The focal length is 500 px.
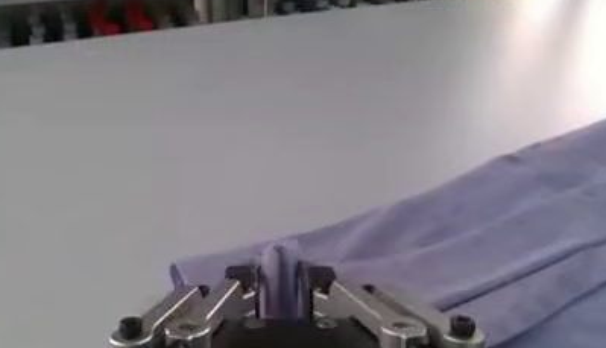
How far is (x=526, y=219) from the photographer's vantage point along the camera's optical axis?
345mm

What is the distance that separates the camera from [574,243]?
331 mm

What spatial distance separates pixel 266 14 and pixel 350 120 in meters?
0.685

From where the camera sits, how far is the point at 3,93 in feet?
1.419

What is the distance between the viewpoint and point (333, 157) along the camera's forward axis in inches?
15.88

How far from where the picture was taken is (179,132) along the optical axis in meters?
0.410

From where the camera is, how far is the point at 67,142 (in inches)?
15.07

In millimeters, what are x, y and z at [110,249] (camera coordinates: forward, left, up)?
(300, 119, -47)

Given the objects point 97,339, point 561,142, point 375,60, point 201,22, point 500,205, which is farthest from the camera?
point 201,22

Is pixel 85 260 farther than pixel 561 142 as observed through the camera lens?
No

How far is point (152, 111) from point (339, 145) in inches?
6.55

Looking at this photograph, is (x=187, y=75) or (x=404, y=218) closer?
(x=404, y=218)

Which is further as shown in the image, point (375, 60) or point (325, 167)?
point (375, 60)

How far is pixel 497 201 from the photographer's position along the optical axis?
369mm

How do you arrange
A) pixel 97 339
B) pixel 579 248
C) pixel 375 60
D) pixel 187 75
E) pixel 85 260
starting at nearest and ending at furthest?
pixel 97 339 < pixel 85 260 < pixel 579 248 < pixel 187 75 < pixel 375 60

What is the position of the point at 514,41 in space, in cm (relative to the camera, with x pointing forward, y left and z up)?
(63.8, -25.7, 16.3)

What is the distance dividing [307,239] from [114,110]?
0.740ft

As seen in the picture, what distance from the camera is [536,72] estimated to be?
57.2cm

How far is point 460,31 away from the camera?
0.652 m

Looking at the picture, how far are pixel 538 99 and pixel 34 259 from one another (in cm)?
47.1

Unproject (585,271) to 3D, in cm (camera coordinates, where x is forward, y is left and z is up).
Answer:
(31.6, -16.5, -5.7)

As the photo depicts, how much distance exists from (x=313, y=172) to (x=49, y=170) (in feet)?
0.648

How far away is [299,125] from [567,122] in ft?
0.818
